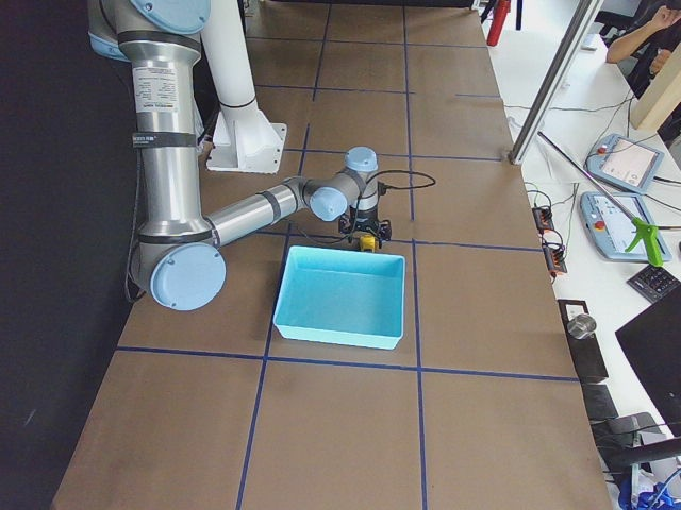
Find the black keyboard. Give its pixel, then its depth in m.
(653, 282), 1.263 m
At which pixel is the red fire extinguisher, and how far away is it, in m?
(500, 15), 2.004 m
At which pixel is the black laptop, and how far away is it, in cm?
(651, 340), 89.6 cm
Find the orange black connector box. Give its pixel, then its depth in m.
(543, 216), 1.382 m
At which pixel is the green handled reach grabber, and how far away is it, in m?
(649, 232), 1.231 m
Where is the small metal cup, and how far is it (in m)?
(582, 325), 1.091 m
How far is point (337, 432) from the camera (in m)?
0.920
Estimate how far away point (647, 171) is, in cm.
153.0
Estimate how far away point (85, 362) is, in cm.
107.5
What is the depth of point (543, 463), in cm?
88.7
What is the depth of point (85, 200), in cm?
99.5
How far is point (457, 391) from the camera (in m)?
0.976
